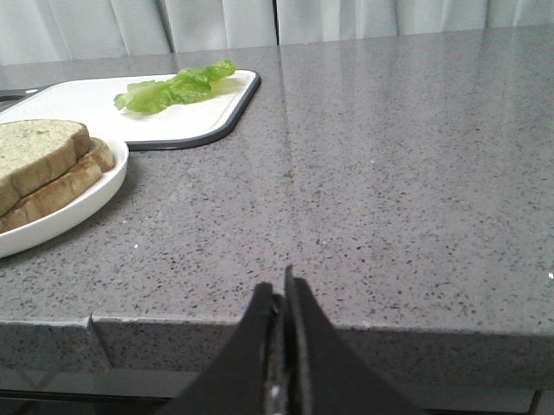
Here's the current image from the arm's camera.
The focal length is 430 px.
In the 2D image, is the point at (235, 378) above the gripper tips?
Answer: no
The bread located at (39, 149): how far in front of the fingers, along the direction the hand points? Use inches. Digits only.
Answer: 8.0
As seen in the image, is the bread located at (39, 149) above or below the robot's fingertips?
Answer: above
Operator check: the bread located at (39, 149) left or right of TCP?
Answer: left
